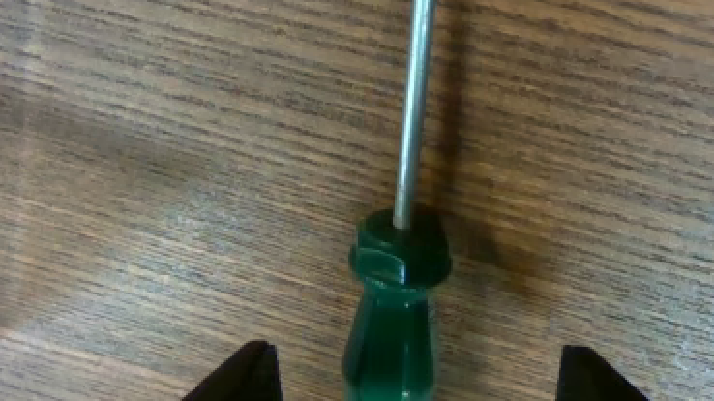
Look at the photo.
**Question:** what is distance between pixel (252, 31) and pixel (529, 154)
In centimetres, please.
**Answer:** 4.7

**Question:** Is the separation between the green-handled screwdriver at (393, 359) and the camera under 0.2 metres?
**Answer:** yes

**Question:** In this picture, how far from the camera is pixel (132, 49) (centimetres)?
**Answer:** 10.3

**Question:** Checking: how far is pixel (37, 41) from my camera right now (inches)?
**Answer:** 4.2

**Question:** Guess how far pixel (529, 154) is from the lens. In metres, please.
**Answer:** 0.094

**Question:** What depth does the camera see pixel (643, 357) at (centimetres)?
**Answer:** 10.6

